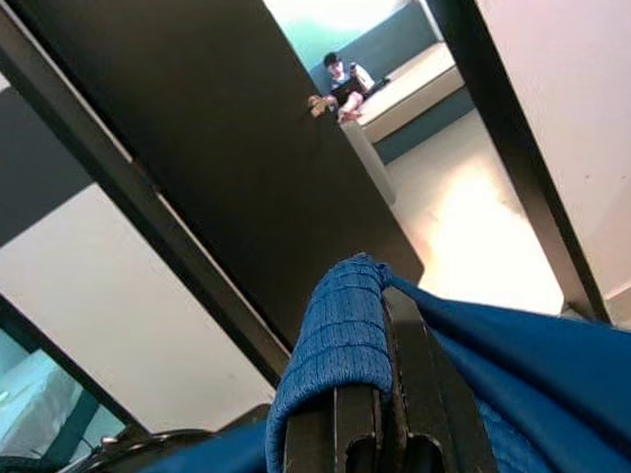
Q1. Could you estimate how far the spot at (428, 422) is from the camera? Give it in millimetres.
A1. The spot at (428, 422) sits about 66 millimetres away.

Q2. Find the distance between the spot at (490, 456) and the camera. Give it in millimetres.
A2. Close to 63 millimetres.

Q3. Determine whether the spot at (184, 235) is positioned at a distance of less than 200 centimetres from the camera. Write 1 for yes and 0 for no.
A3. 1

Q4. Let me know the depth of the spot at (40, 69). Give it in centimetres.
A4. Maybe 85.2 centimetres.

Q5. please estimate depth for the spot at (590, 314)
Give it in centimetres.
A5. Around 108.7 centimetres.

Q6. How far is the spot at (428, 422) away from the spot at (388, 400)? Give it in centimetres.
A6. Best guess: 0.7 centimetres.

